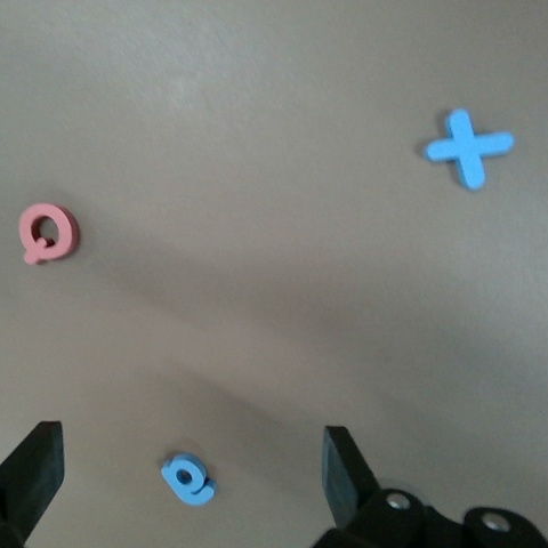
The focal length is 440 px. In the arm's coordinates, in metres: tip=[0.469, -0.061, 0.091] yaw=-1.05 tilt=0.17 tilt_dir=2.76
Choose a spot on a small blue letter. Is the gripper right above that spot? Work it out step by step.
Small blue letter: pixel (190, 478)
Going straight down, the gripper lands at: (226, 352)
Gap right in the image ~ -0.025 m
Gap up in the image ~ -0.086 m
Image right, in the arm's axes = (cos(yaw), sin(yaw)) = (cos(-1.05), sin(-1.05)) = (0.498, -0.867)
Image up, in the arm's axes = (-sin(yaw), cos(yaw)) = (0.867, 0.498)
Move = gap right * image right + gap up * image up = -0.025 * (0.498, -0.867) + (-0.086) * (0.867, 0.498) = (-0.087, -0.021) m
Goal = tip + move = (0.469, -0.061) + (-0.087, -0.021) = (0.382, -0.082) m
Distance to move = sqrt((-0.087)**2 + (-0.021)**2) = 0.089 m
Lined up (within 0.02 m)? 0.089 >= 0.02, so no
